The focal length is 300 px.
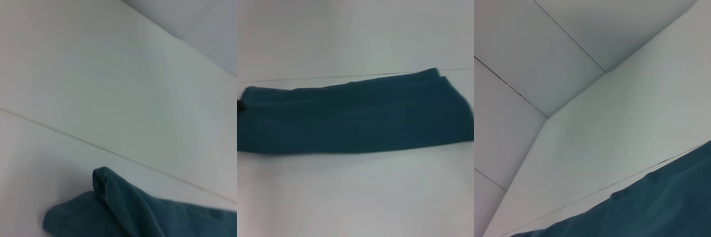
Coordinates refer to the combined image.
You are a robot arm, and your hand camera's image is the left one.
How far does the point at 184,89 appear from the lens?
69.1cm

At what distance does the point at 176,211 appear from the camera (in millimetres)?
376

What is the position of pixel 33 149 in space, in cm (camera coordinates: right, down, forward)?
(-8.5, 3.1, 29.9)

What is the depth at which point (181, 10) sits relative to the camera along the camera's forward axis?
35.35 inches

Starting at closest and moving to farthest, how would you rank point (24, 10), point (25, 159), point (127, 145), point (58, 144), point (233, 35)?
point (25, 159), point (58, 144), point (127, 145), point (24, 10), point (233, 35)

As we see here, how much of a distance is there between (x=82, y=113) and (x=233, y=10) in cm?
73.2

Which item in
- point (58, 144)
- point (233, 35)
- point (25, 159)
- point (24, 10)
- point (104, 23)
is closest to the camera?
point (25, 159)

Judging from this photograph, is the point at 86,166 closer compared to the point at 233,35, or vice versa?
the point at 86,166

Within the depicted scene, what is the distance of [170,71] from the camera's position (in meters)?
0.714

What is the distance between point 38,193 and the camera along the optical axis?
0.270 metres

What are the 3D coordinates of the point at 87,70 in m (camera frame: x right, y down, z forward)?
(-0.049, -0.076, 0.471)

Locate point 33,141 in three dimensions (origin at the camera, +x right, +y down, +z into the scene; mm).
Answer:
(-87, 23, 306)

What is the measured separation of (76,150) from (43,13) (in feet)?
0.923

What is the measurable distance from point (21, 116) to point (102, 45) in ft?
0.970

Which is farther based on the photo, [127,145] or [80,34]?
[80,34]

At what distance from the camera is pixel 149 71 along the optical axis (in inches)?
24.92

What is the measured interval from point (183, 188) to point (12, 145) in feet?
0.813

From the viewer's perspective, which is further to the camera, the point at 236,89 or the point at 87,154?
the point at 236,89

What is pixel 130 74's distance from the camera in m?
0.561

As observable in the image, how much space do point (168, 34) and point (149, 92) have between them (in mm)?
420

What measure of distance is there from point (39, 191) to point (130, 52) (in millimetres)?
430

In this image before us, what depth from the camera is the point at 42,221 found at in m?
0.255

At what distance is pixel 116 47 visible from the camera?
1.982 ft
